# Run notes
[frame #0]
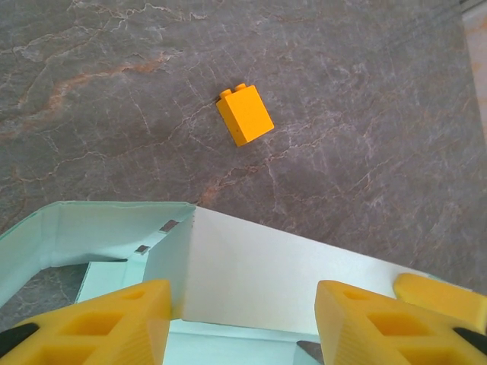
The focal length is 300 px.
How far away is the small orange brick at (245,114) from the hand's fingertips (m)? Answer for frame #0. I estimate 0.162 meters.
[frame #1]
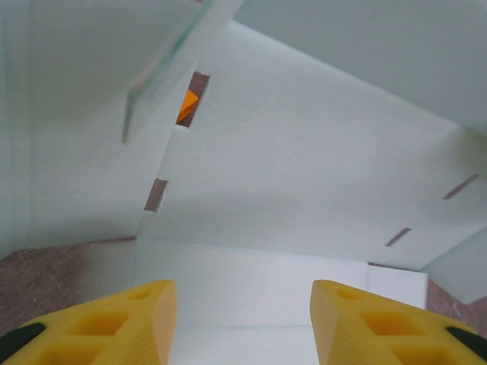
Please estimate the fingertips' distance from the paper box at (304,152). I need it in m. approx 0.060 meters
